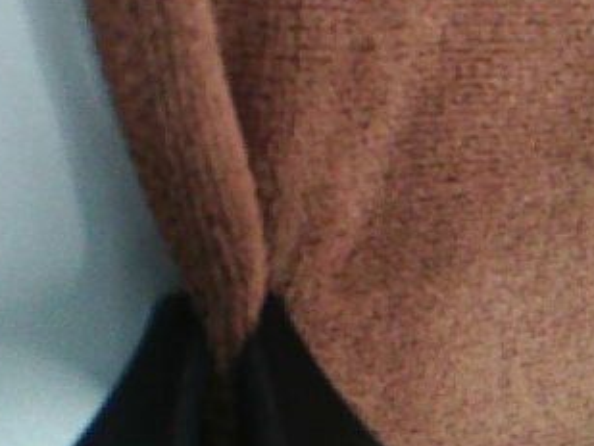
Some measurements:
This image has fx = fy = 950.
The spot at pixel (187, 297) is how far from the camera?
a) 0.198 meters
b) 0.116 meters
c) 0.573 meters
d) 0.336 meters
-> b
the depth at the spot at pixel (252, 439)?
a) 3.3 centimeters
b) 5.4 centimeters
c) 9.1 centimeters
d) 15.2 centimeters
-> c
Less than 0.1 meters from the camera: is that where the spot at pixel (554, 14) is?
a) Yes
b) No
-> b
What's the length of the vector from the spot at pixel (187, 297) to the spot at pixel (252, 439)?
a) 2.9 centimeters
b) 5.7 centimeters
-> a
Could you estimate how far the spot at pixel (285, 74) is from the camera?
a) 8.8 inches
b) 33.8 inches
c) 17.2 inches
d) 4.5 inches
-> d
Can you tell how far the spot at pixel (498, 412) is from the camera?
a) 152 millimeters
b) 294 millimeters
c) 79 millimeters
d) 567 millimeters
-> a
